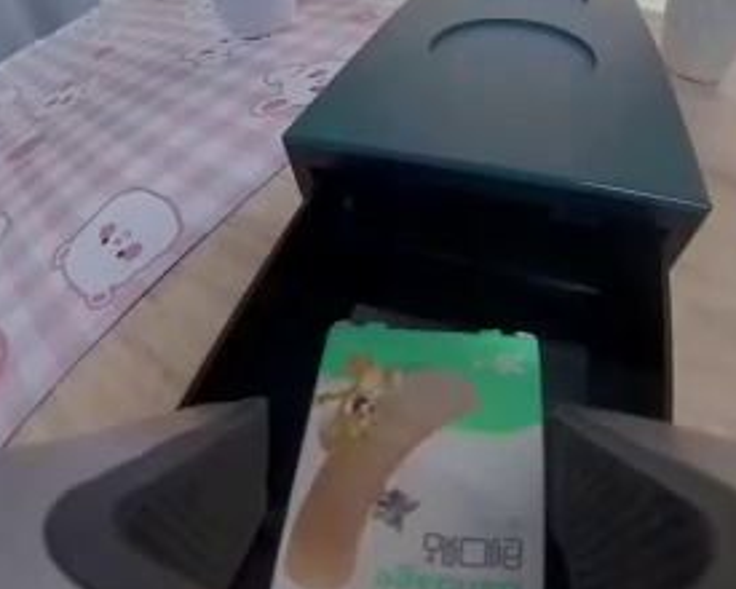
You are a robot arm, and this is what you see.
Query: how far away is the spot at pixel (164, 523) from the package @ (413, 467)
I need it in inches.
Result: 2.9 in
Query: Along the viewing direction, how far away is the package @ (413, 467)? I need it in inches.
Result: 4.6 in
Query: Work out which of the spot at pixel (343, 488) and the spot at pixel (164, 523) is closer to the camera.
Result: the spot at pixel (164, 523)
